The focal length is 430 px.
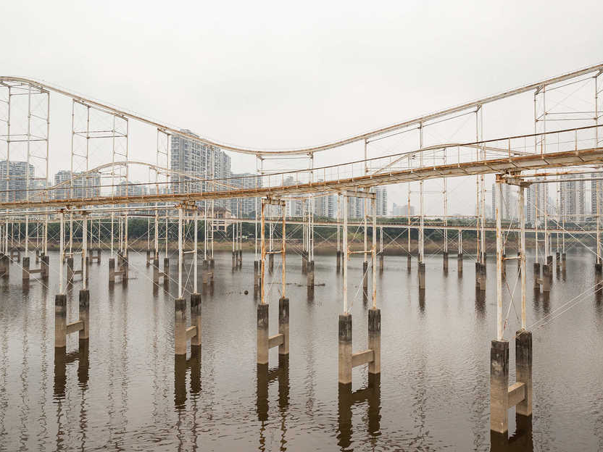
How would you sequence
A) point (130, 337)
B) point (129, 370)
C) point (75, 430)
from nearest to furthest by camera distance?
point (75, 430) < point (129, 370) < point (130, 337)

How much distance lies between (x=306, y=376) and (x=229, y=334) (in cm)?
806

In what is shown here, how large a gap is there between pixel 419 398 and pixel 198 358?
10390mm

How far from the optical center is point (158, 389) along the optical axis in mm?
17154

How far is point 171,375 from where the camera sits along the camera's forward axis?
18606 mm

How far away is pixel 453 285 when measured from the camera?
45949mm

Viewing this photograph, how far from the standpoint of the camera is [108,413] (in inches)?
592

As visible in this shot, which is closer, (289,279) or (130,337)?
(130,337)

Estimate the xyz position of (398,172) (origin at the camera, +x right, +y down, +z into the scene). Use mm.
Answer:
(3801, -2104, 16669)

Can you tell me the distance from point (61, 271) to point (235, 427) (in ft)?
46.5

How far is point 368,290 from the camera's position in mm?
41654

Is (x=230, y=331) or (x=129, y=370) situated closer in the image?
(x=129, y=370)

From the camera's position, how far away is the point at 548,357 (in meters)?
20.9

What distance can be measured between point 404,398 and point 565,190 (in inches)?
1245

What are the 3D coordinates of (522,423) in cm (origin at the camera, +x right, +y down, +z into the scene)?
(720, 642, 1388)

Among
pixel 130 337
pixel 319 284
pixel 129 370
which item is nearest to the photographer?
pixel 129 370

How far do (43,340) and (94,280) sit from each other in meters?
23.9

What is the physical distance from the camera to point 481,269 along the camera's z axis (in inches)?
1573

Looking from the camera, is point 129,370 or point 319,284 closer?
point 129,370

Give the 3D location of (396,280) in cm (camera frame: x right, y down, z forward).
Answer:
(1113, 639, 4991)

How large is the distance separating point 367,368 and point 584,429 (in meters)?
7.85

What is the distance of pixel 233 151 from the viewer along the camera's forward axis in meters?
42.7

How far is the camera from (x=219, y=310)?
31906mm
